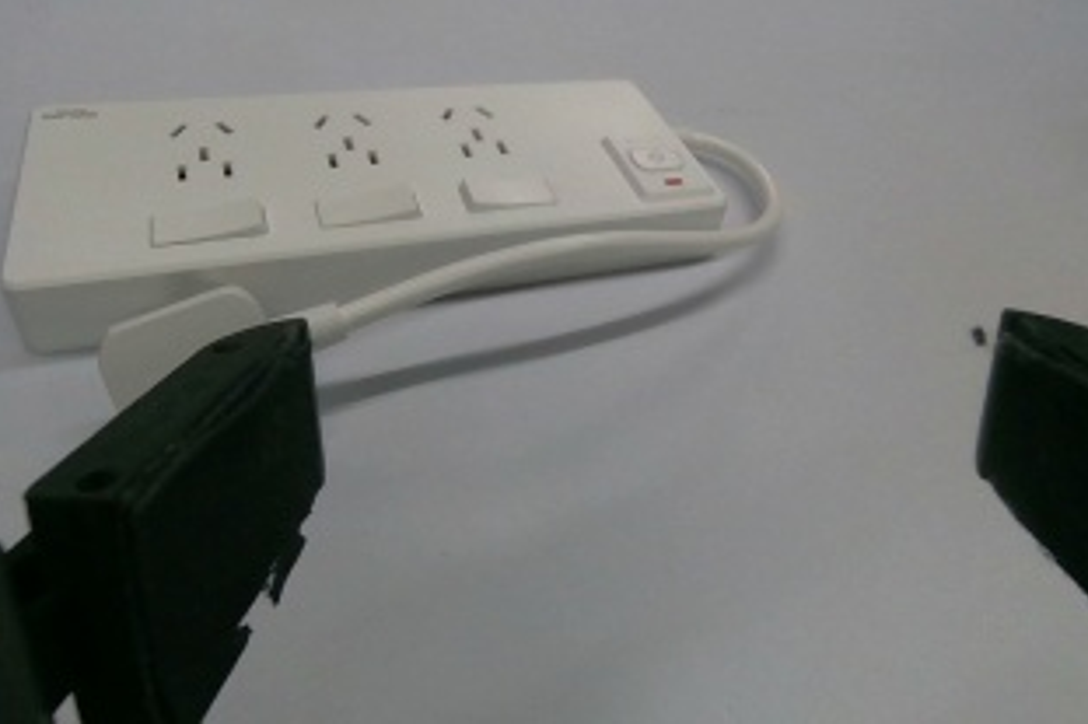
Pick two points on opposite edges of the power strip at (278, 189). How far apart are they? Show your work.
Actual size ≈ 21.2 cm
Edges: (13, 236), (664, 122)
Size in the image = √((664 - 13)² + (236 - 122)²) = 661 px
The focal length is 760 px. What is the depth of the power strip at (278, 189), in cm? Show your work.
Depth = focal length · actual size / size in the image = 760 · 21.2 / 661 = 24.4 cm
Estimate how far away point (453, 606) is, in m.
0.17
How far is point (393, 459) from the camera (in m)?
0.20
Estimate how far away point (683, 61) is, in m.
0.39
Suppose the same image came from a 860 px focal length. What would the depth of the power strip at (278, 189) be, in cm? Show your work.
Depth = focal length · actual size / size in the image = 860 · 21.2 / 661 = 27.6 cm
